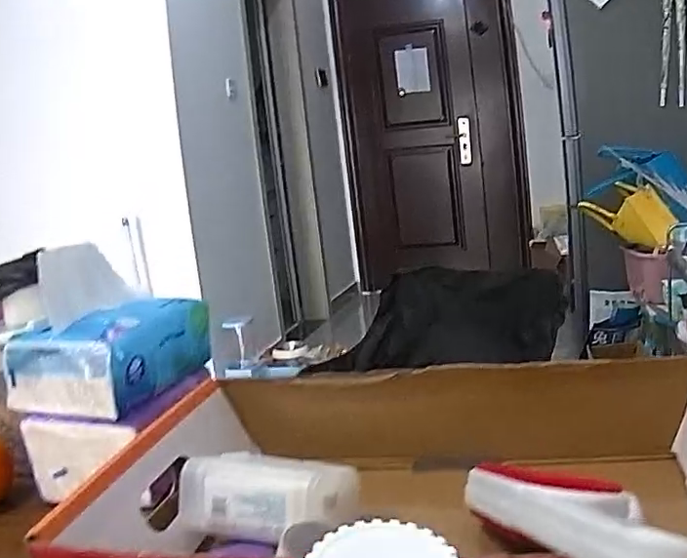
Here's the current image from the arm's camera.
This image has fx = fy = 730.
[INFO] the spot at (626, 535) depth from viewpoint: 0.18 m
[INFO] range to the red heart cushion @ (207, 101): No red heart cushion in this image
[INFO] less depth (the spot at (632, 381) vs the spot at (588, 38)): The spot at (632, 381)
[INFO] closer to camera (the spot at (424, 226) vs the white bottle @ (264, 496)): The white bottle @ (264, 496)
